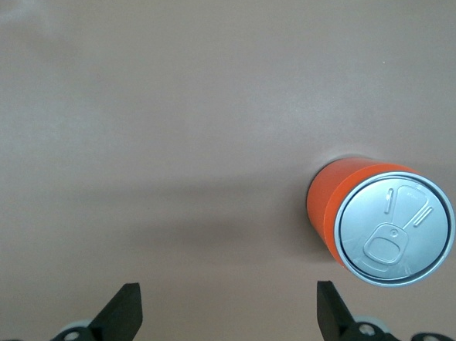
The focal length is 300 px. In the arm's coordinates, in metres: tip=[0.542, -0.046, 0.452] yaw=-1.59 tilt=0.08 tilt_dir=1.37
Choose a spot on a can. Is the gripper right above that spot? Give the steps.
Can: pixel (383, 219)
Going straight down, the gripper lands at: (258, 184)
Gap right in the picture ≈ 0.179 m
Gap up in the picture ≈ -0.026 m
Picture right, in the arm's axes = (cos(yaw), sin(yaw)) = (cos(-1.59), sin(-1.59)) = (-0.019, -1.000)
Picture up, in the arm's axes = (-sin(yaw), cos(yaw)) = (1.000, -0.019)
Move = gap right * picture right + gap up * picture up = 0.179 * (-0.019, -1.000) + (-0.026) * (1.000, -0.019) = (-0.029, -0.179) m
Goal = tip + move = (0.542, -0.046) + (-0.029, -0.179) = (0.513, -0.225) m
Length of the move = sqrt((-0.029)^2 + (-0.179)^2) = 0.181 m
Lined up (within 0.02 m)? 0.181 >= 0.02, so no
